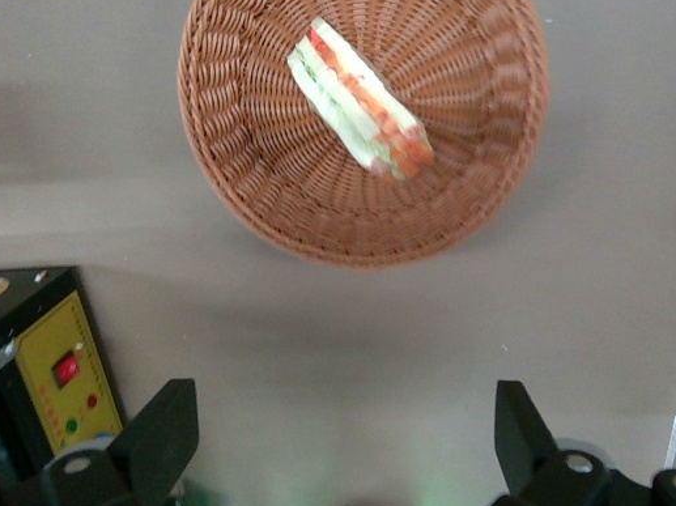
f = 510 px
Input: Sharing only one half of the picture, right or left, which half would mostly show the basket at (228, 166)?
Output: left
Input: Which side edge of the image is the basket at (228, 166) close to, left or right?
Output: left
